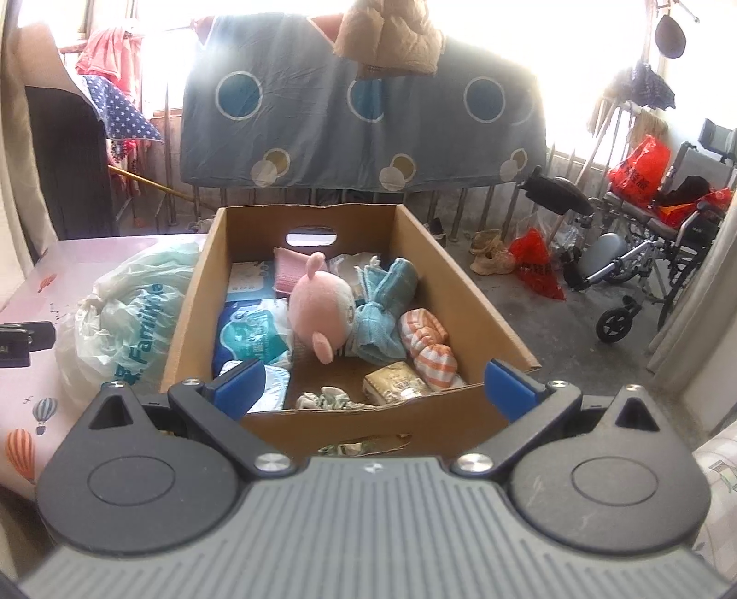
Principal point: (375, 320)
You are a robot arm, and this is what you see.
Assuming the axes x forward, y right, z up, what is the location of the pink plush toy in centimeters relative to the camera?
(36.0, -5.7, -2.0)

